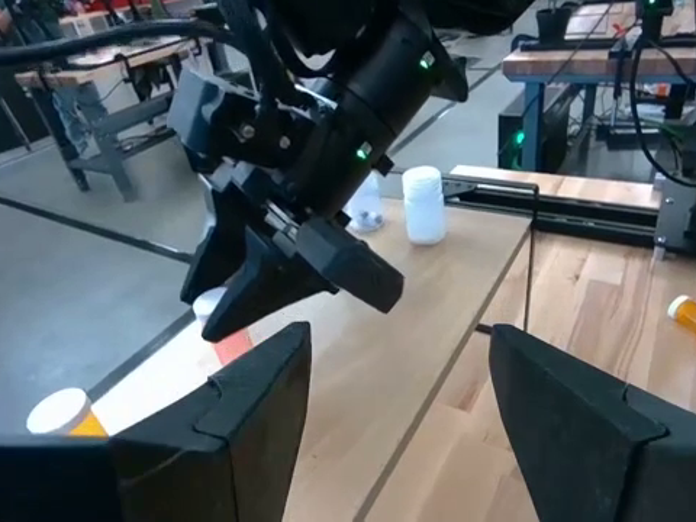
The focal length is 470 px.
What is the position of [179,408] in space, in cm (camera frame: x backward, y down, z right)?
(-6.5, 2.0, -2.3)

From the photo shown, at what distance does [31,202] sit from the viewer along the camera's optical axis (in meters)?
3.56

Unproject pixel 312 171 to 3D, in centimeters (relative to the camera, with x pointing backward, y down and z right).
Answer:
(-25.0, -4.7, -1.8)

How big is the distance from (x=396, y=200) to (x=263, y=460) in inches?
17.22

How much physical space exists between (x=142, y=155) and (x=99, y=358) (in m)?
2.50

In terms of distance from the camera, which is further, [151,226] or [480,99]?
[480,99]

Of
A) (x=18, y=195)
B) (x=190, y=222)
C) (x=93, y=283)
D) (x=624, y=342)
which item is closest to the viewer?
(x=624, y=342)

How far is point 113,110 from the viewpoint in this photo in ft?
11.66

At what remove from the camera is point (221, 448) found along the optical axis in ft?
0.18

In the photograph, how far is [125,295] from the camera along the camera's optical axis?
7.520 ft

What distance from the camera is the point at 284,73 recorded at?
0.750 feet

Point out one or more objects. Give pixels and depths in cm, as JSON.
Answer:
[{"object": "white bottle", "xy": [424, 203], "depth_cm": 40.1}]

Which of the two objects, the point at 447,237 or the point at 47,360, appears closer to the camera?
the point at 447,237

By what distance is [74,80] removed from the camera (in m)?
2.87

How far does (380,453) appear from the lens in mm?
255

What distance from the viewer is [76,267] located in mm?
2608

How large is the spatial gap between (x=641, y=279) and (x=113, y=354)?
193.7 cm

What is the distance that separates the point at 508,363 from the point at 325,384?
0.720 feet
